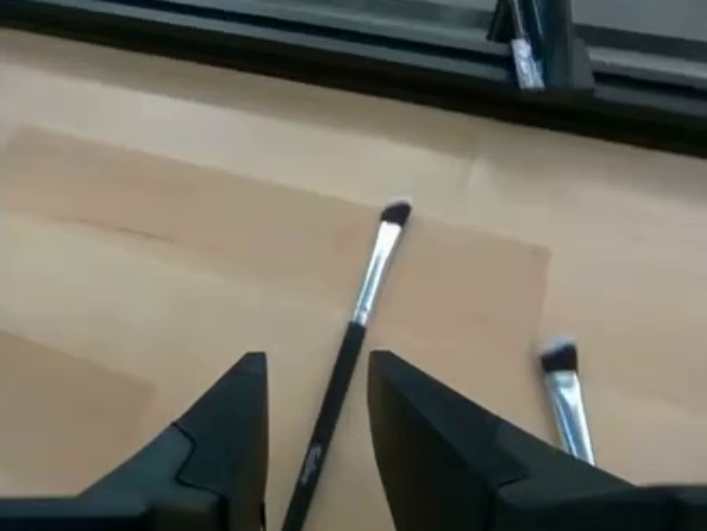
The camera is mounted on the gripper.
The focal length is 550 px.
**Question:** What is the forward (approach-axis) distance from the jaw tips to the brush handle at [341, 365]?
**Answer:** 6.4 centimetres

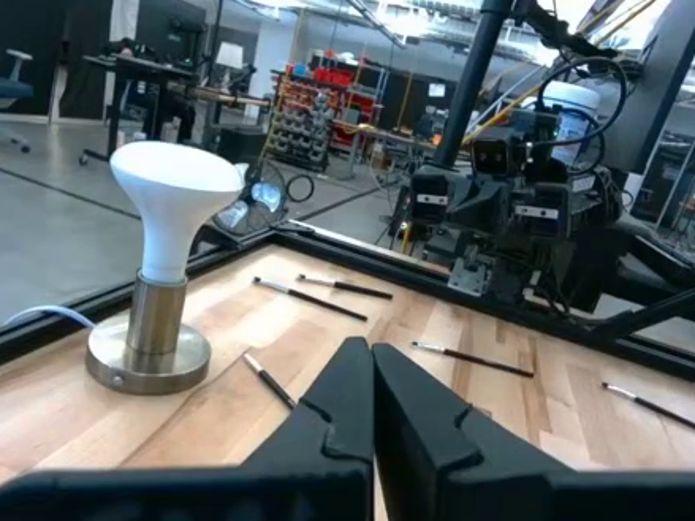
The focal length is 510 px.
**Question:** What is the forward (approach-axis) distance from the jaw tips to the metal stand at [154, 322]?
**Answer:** 21.3 centimetres

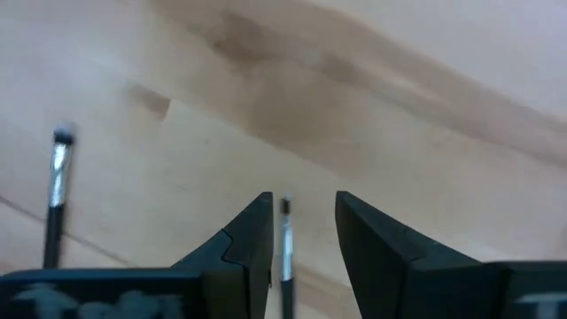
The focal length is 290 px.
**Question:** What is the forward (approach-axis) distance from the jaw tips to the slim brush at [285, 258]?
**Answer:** 1.4 centimetres

